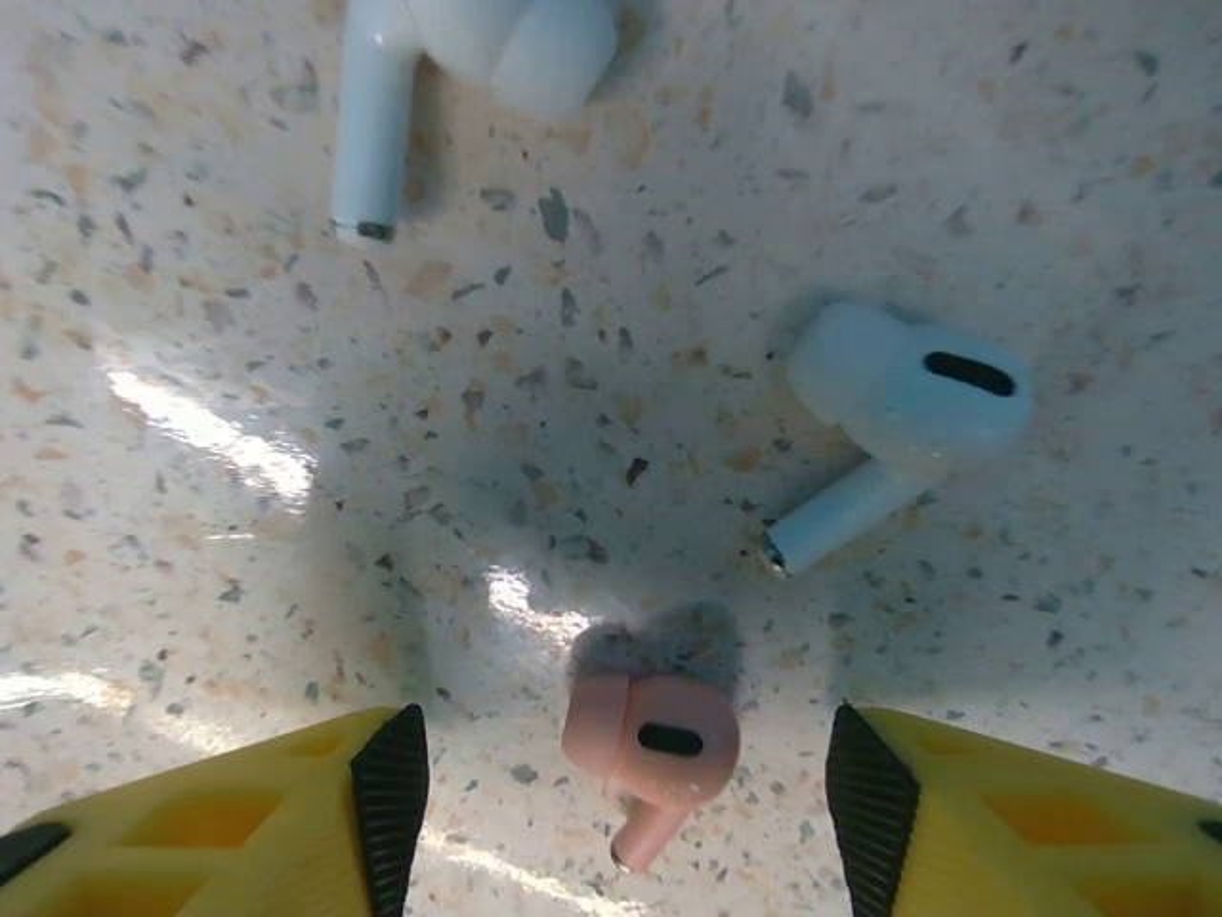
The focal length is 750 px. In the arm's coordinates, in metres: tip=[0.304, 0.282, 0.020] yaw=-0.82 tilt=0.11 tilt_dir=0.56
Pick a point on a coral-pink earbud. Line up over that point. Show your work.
Coral-pink earbud: pixel (659, 734)
Where the gripper would land: (624, 743)
Offset right in the picture ~ 0.004 m
Offset up in the picture ~ 0.006 m
Picture right, in the arm's axes = (cos(yaw), sin(yaw)) = (cos(-0.82), sin(-0.82)) = (0.682, -0.731)
Picture up, in the arm's axes = (-sin(yaw), cos(yaw)) = (0.731, 0.682)
Move = offset right * picture right + offset up * picture up = 0.004 * (0.682, -0.731) + 0.006 * (0.731, 0.682) = (0.007, 0.001) m
New position = tip + move = (0.304, 0.282) + (0.007, 0.001) = (0.311, 0.283) m
Length of the move = sqrt(0.007**2 + 0.001**2) = 0.007 m
Lined up already (within 0.02 m)? 0.007 < 0.02, so yes
